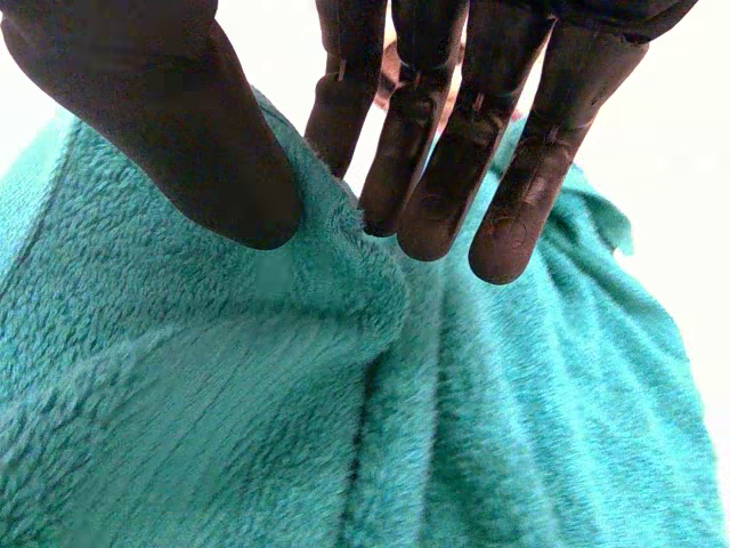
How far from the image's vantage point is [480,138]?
0.415ft

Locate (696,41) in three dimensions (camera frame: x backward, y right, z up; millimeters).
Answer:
(-567, 427, 291)

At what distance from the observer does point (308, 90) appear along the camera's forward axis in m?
0.320

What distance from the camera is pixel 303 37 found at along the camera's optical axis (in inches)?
14.76

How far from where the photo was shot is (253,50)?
316 millimetres

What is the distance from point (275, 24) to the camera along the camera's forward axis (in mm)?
367

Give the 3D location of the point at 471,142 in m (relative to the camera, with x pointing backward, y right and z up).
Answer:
(-0.126, 0.031, 0.036)

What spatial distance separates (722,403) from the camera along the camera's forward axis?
331 millimetres

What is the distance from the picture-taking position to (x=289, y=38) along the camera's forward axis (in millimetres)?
359

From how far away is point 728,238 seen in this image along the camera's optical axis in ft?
1.611

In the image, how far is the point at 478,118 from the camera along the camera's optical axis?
12.7 cm
